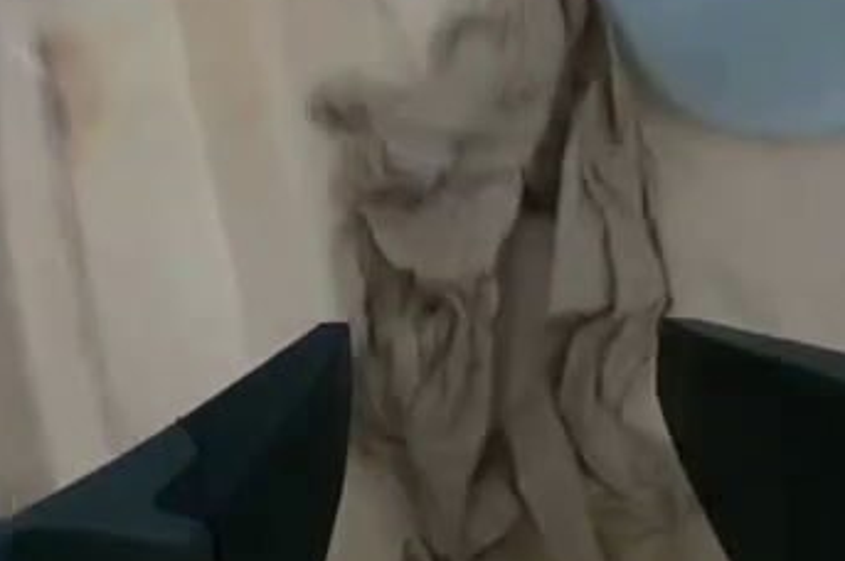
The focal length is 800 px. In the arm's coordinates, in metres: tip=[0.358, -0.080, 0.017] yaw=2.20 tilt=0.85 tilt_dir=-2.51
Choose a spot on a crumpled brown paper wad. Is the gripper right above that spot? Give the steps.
Crumpled brown paper wad: at (498, 308)
Going straight down, the gripper lands at: (496, 383)
Gap right in the image: about 0.000 m
Gap up in the image: about 0.012 m
Image right, in the arm's axes = (cos(yaw), sin(yaw)) = (cos(2.20), sin(2.20)) = (-0.589, 0.808)
Image up, in the arm's axes = (-sin(yaw), cos(yaw)) = (-0.808, -0.589)
Move = gap right * image right + gap up * image up = 0.000 * (-0.589, 0.808) + 0.012 * (-0.808, -0.589) = (-0.010, -0.007) m
Target = tip + move = (0.358, -0.080) + (-0.010, -0.007) = (0.348, -0.087) m
Distance to move = sqrt((-0.010)^2 + (-0.007)^2) = 0.012 m
Lined up (within 0.02 m)? 0.012 < 0.02, so yes
